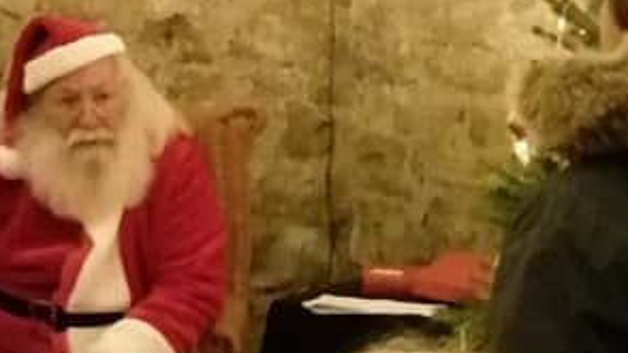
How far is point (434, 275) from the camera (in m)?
4.64
